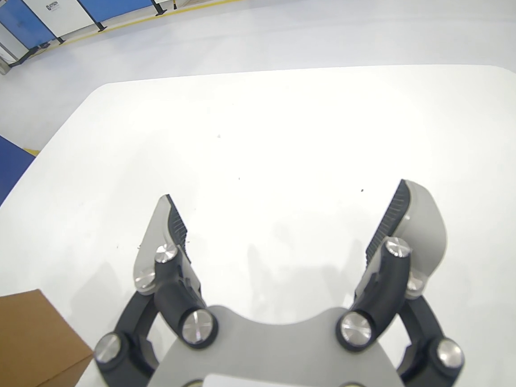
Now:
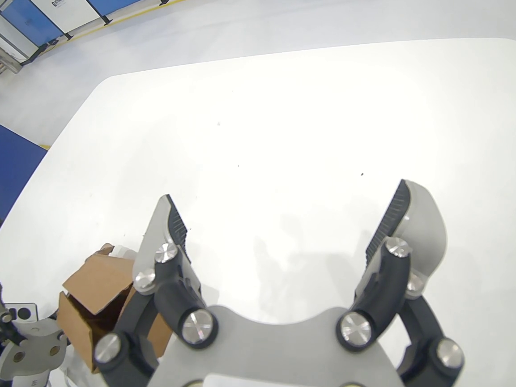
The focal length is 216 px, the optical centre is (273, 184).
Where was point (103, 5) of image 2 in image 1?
[98, 12]
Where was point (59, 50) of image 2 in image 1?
[50, 54]
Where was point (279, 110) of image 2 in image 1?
[280, 125]
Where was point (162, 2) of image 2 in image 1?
[158, 13]
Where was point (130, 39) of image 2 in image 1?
[125, 46]
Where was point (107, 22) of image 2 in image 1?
[102, 28]
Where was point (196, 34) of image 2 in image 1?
[191, 45]
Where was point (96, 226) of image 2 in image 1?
[86, 237]
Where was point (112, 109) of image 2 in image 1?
[107, 117]
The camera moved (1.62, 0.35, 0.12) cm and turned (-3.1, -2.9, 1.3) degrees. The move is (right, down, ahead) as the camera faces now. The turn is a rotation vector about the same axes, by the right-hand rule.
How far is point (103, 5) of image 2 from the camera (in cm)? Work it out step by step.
In image 1: (98, 12)
Lens distortion: too large to triangulate
Depth by eye ≈ 341.4 cm
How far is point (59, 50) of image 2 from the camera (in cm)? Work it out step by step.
In image 1: (50, 54)
Lens distortion: too large to triangulate
Depth by eye ≈ 385.9 cm
